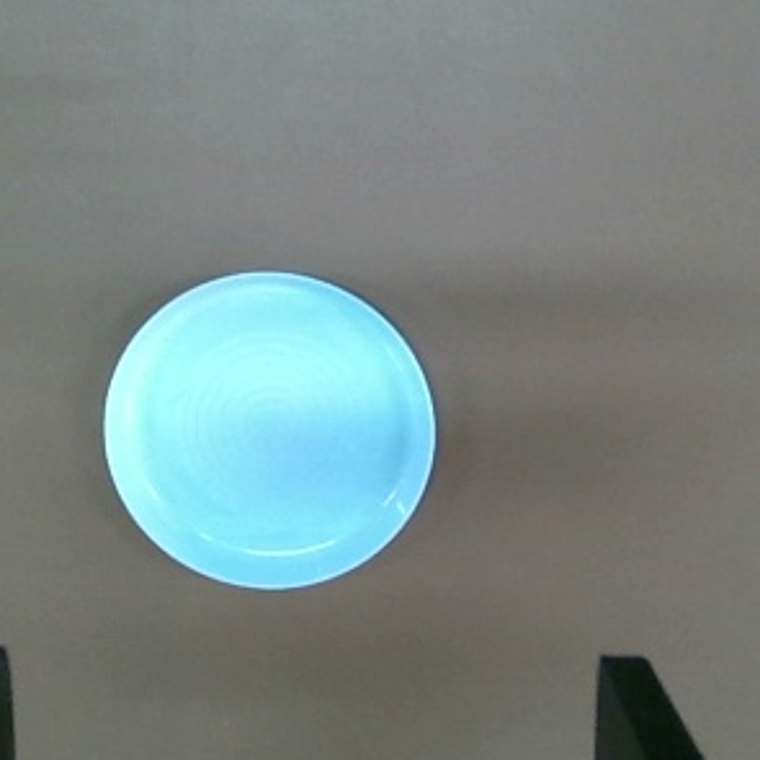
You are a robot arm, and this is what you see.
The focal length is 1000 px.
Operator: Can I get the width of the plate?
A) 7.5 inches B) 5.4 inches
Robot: A) 7.5 inches
